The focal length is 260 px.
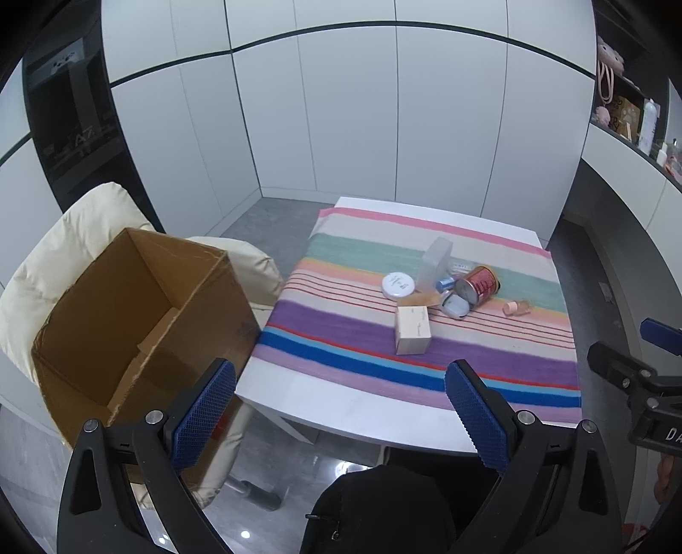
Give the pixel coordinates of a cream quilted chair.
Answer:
(47,264)

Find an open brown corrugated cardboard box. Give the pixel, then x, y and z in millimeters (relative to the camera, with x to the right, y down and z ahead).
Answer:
(141, 324), at (-404, 75, 419)

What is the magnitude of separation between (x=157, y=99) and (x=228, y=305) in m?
1.13

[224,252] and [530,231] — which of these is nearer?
[224,252]

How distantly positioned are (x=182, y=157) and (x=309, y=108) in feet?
2.22

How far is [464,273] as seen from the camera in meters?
0.45

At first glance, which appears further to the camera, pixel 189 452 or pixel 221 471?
pixel 221 471

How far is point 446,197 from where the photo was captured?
120.3 cm

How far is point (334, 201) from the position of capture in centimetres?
149.1

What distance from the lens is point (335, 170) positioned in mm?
1334

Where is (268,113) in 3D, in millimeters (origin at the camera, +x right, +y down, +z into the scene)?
(-391, -965, 1180)

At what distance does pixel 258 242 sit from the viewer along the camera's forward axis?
1326 millimetres

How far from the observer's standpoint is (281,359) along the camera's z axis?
0.37 meters

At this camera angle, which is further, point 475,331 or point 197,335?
point 475,331

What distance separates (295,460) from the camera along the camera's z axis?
2.090 ft

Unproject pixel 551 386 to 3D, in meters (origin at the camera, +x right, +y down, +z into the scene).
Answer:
(0.335, 0.156, 0.290)

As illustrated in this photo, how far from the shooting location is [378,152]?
117.0 centimetres

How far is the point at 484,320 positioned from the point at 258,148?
153.3 centimetres

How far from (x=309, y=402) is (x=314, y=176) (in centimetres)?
134.9
